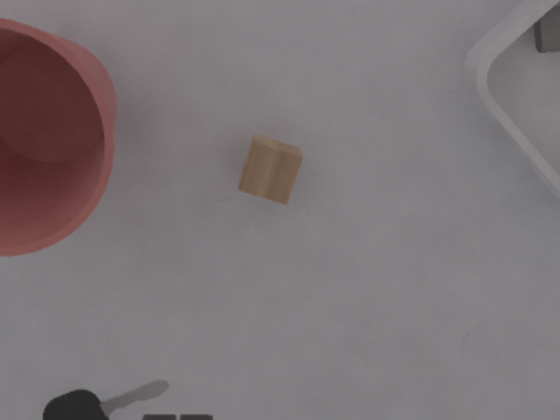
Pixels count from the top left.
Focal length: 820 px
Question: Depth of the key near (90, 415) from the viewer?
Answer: 37.9 centimetres

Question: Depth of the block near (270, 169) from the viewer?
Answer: 33.2 centimetres

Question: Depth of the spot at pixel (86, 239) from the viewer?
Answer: 35.9 centimetres

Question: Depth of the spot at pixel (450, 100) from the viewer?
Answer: 34.8 centimetres

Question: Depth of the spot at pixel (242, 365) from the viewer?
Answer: 37.8 centimetres

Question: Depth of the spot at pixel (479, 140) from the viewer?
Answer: 35.3 centimetres

